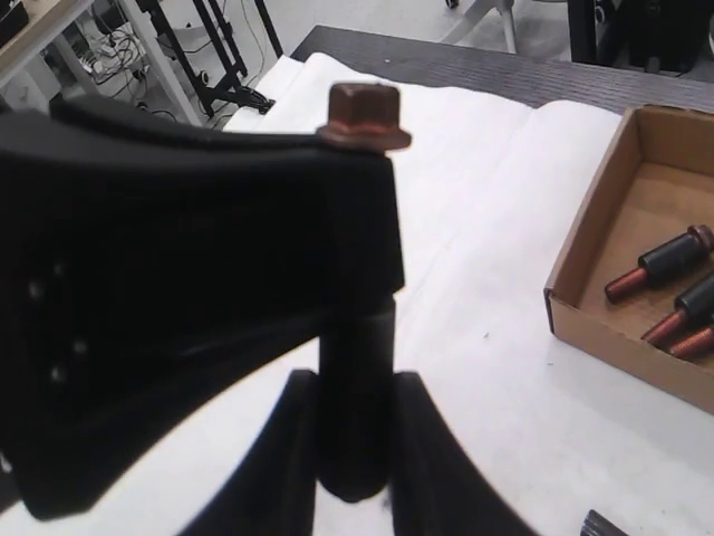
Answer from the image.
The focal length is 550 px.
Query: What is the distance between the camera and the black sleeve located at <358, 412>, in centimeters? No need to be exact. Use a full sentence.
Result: The black sleeve located at <358, 412> appears at a camera distance of 11cm.
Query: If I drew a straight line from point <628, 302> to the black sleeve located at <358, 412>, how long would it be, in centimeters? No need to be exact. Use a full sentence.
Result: The direct distance between point <628, 302> and the black sleeve located at <358, 412> works out to 30cm.
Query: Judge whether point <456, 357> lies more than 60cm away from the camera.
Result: nope
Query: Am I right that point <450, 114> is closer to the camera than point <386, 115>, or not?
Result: nope
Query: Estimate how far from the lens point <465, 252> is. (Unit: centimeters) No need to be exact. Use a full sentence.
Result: The distance between the lens and point <465, 252> is 44cm.
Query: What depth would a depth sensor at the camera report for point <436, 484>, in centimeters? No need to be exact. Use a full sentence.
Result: The distance between the lens and point <436, 484> is 9cm.
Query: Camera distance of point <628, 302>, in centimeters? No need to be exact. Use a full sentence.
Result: The distance between the camera and point <628, 302> comes out to 36cm.
